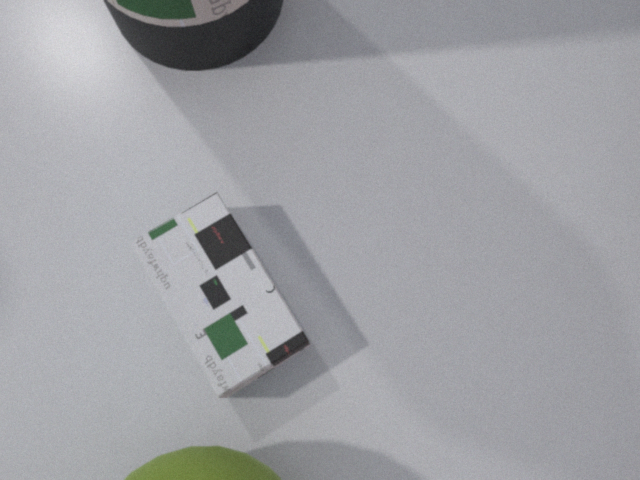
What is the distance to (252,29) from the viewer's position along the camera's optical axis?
0.310 metres

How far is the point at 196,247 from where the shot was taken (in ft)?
0.907

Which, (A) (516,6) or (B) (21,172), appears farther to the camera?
(A) (516,6)

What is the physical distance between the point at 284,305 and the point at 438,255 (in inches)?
3.09

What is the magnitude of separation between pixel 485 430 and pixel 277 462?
0.091 meters

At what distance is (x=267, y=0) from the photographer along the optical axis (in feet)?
0.996

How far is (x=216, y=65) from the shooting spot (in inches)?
12.66

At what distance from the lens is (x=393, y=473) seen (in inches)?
11.00

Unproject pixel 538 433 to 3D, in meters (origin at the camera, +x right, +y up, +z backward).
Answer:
(0.094, -0.084, -0.283)

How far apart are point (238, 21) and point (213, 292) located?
12.3cm

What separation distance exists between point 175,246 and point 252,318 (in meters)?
0.045

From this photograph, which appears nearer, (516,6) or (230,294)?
(230,294)

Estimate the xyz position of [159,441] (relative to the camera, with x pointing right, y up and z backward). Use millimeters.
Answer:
(-69, -87, -283)

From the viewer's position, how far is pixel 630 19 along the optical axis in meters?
0.330

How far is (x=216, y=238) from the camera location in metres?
0.278

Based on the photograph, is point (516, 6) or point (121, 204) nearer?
point (121, 204)

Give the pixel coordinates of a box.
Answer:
[220,295]

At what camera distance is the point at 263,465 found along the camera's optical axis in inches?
9.60
